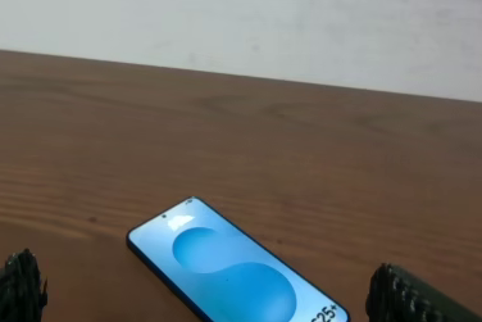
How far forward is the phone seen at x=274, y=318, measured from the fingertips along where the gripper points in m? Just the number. 0.118
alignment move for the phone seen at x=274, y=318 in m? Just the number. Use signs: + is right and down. +0.045, +0.147
